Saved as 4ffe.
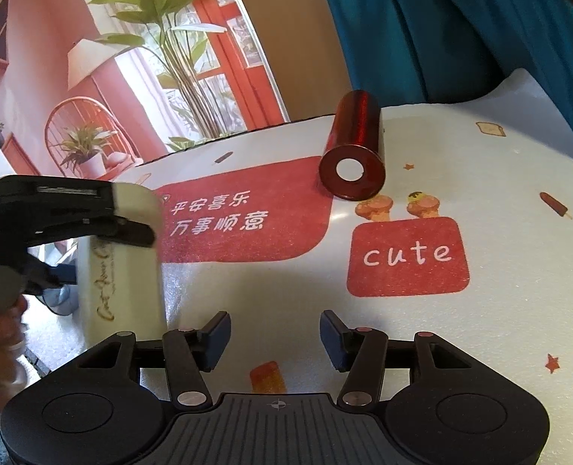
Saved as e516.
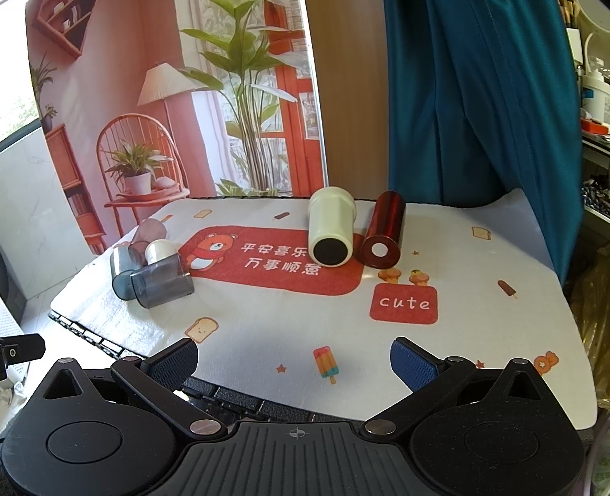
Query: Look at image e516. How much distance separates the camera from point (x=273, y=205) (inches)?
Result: 28.1 in
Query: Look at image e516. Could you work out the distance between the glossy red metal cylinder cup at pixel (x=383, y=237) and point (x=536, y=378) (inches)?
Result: 14.9 in
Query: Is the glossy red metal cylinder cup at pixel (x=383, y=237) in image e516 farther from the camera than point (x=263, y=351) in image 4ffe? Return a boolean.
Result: true
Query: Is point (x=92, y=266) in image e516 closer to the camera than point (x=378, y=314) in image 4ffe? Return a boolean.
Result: false
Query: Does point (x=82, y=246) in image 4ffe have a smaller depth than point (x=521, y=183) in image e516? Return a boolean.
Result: true
